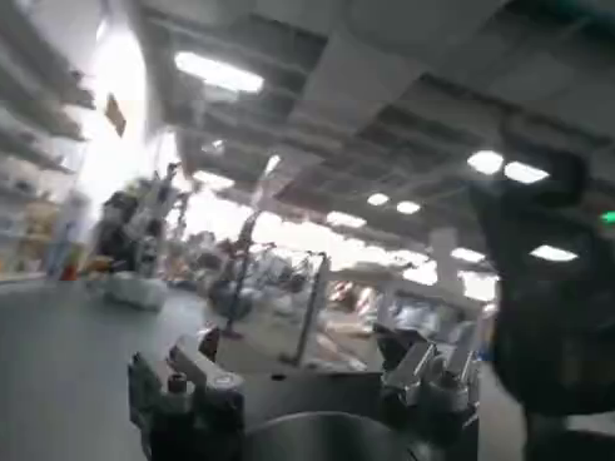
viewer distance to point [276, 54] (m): 5.892
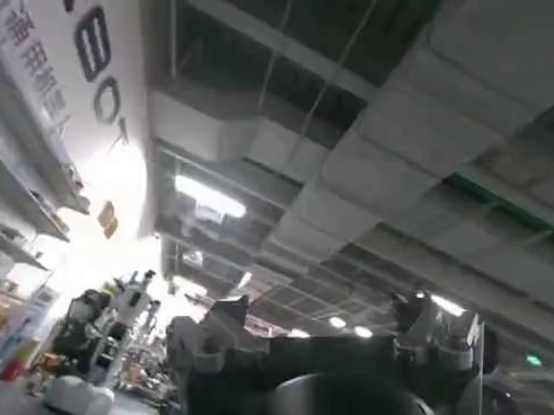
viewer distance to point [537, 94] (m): 2.529
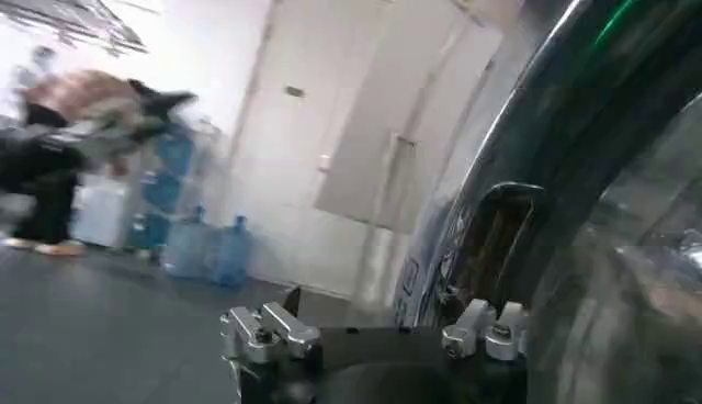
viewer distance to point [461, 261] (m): 0.210
